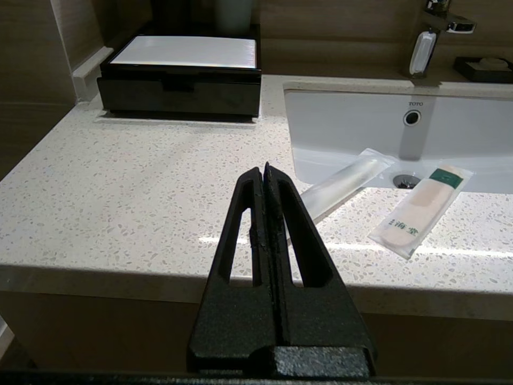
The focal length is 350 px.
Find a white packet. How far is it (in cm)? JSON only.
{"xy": [401, 231], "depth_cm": 31.4}
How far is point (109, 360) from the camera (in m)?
0.40
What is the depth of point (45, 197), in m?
0.35
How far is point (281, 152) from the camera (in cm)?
42.5
